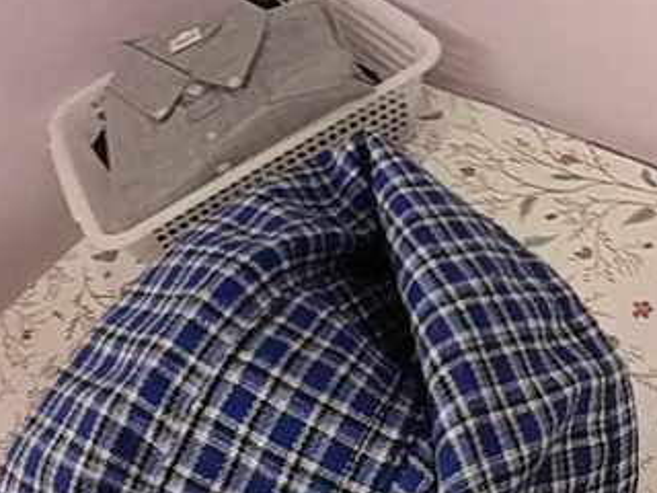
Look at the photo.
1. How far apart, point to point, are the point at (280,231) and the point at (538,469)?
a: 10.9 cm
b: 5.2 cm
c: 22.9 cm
b
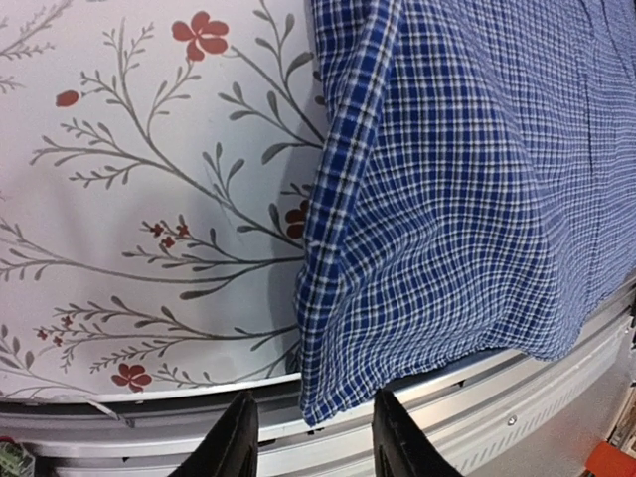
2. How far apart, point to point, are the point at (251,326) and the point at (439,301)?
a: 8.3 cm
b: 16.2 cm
a
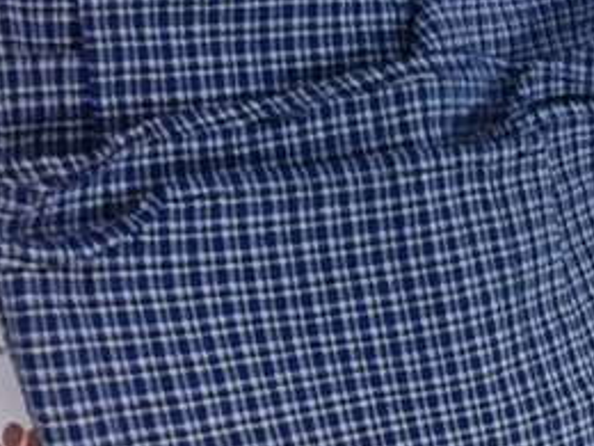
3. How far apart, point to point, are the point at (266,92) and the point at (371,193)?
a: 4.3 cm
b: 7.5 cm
a
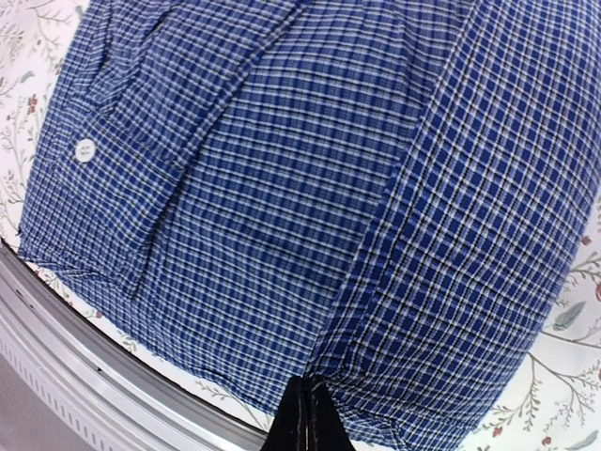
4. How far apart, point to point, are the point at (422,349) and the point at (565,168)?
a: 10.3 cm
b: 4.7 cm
a
